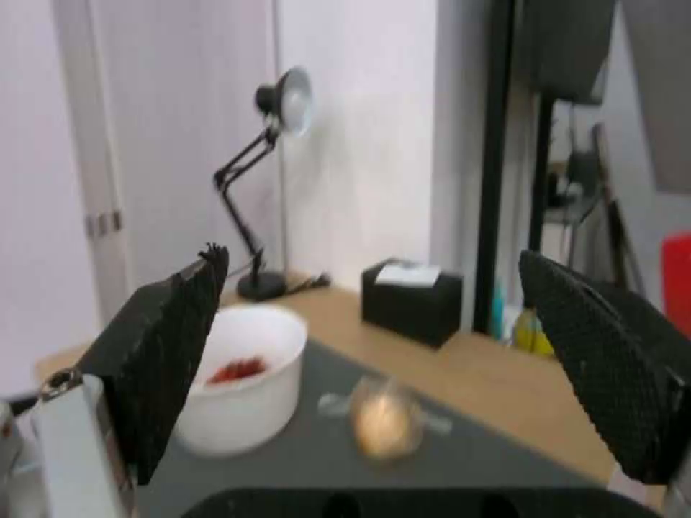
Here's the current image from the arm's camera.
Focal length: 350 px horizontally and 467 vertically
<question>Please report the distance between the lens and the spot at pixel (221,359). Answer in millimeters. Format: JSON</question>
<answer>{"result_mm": 641}</answer>
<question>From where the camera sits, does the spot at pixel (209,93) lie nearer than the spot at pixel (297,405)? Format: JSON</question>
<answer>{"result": false}</answer>
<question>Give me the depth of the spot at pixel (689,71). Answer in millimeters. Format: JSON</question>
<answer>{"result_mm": 1182}</answer>
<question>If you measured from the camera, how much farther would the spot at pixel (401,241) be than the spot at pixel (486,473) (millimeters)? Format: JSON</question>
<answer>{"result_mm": 428}</answer>
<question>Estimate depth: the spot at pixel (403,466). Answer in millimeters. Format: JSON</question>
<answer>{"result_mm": 481}</answer>
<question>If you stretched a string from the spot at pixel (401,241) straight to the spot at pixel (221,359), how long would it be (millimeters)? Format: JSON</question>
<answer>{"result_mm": 482}</answer>
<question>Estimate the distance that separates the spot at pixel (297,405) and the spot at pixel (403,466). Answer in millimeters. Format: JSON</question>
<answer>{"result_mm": 201}</answer>
